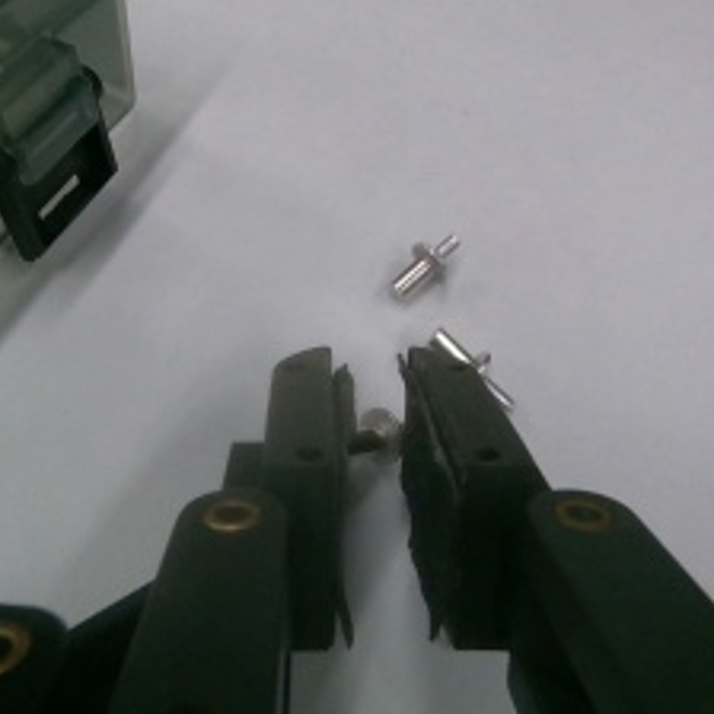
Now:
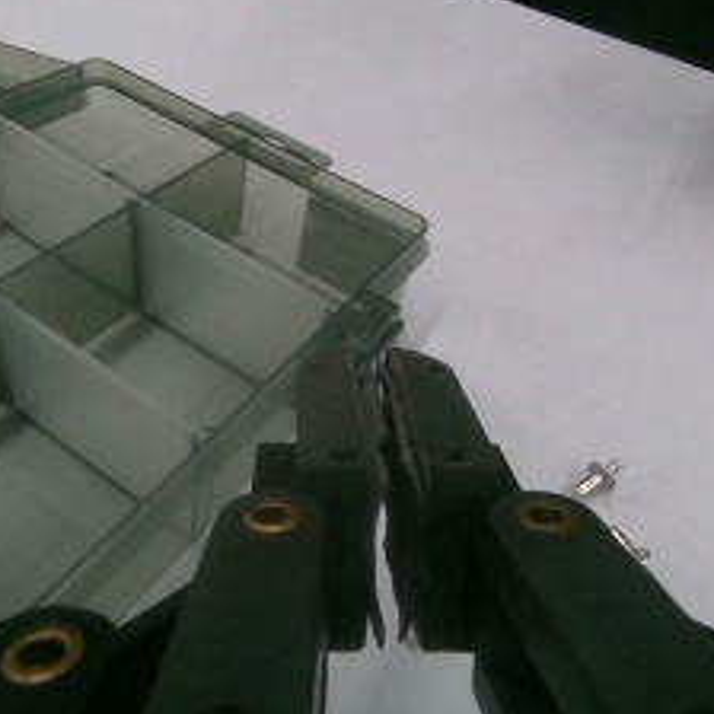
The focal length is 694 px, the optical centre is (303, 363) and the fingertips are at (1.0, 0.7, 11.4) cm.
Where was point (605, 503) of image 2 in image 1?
[439, 300]
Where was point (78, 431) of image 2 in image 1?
out of view
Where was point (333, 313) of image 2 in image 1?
out of view
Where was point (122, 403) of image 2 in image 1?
out of view
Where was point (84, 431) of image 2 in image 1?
out of view
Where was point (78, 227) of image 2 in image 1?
out of view
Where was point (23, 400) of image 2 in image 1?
out of view
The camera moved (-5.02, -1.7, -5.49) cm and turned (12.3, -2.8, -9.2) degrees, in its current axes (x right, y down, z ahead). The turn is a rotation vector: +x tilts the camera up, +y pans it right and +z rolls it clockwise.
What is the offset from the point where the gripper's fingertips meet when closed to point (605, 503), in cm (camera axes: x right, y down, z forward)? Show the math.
Match in image 1: (439, 300)
Lens distortion: small
With the camera's turn undone = (439, 300) rotated by (-12.3, 2.8, 9.2) degrees = (472, 475)
Parallax in x = 472 − 605 = -133 px
Pixels from centre = 472 − 303 = 169 px
Depth = (focal length × move right − pixels from centre × move ahead) / parallax = (694 × (-5.02) − 169 × (-5.49)) / (-133) = (-3483.88 − (-927.81)) / (-133) = -2556.07 / (-133) = 19.2 cm
Right of the camera = (x − centre x) × depth / focal length = (605 − 303) × 19.2 / 694 = 8.4 cm
Down from the camera = (y − centre y) × depth / focal length = (503 − 363) × 19.2 / 694 = 3.9 cm
Offset = (right, down, depth) − fingertips = (8.4, 3.9, 19.2) − (1.0, 0.7, 11.4) = (7.4, 3.2, 7.8) cm
Between the fingers? no
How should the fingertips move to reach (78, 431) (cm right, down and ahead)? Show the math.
Match in image 1: out of view, so can't triangulate
Estimated depth ≈ 16.4 cm
Right of the camera = (x − centre x) × depth / focal length = (78 − 303) × 16.4 / 694 = -5.3 cm
Down from the camera = (y − centre y) × depth / focal length = (431 − 363) × 16.4 / 694 = 1.6 cm
Offset = (right, down, depth) − fingertips = (-5.3, 1.6, 16.4) − (1.0, 0.7, 11.4) = (-6.3, 0.9, 5.0) cm
Between the fingers? no
